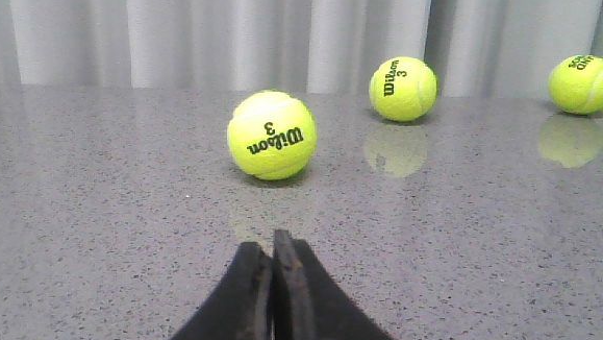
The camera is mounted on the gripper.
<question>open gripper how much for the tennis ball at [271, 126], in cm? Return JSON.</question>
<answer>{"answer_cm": 6.6}</answer>
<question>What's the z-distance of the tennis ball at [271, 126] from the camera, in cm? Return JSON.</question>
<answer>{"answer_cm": 36.4}</answer>
